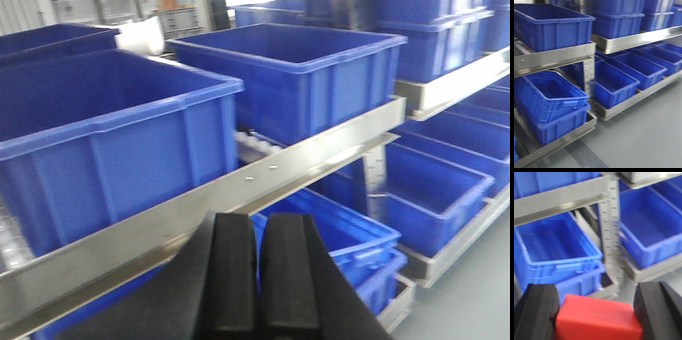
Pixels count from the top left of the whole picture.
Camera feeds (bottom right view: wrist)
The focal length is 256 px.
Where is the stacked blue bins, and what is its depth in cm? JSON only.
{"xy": [554, 248], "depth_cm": 133.9}
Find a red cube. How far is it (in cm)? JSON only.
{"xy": [596, 327], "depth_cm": 9.6}
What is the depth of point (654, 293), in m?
0.102
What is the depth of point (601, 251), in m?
1.326
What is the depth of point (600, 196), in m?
1.019
